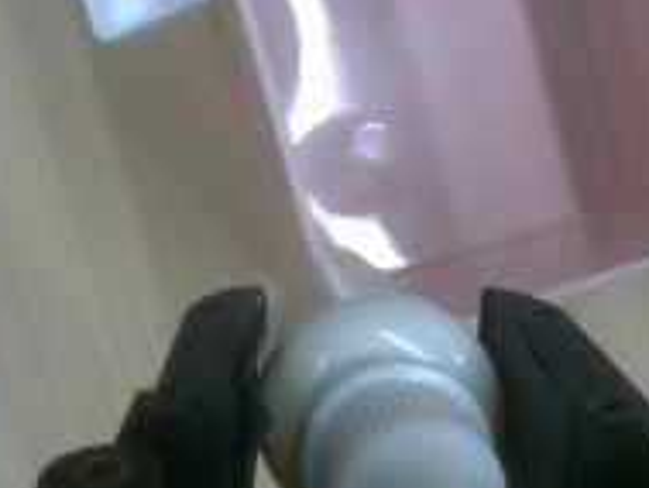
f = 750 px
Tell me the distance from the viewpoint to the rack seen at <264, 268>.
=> rack not found
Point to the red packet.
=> red packet not visible
